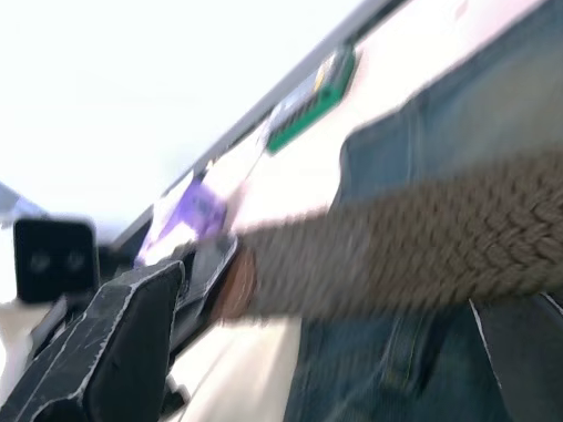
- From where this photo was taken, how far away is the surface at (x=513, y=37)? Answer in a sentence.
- From where the picture was taken, the surface at (x=513, y=37) is about 27.1 cm away.
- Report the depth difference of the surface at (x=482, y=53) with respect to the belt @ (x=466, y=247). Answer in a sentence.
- Subtracting the depth of the belt @ (x=466, y=247) from that of the surface at (x=482, y=53) gives 20.3 cm.
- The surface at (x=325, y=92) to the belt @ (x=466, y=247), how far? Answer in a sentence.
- From the surface at (x=325, y=92) to the belt @ (x=466, y=247) it is 45.7 cm.
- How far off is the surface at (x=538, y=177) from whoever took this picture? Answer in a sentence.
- From the lens, the surface at (x=538, y=177) is about 8.2 cm away.
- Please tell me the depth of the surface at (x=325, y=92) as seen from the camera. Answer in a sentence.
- Measured from the camera, the surface at (x=325, y=92) is 51.9 cm away.
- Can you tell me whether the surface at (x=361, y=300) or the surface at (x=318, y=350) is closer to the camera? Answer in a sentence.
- The surface at (x=361, y=300) and the surface at (x=318, y=350) differ in depth, and the closer of them is the surface at (x=361, y=300).
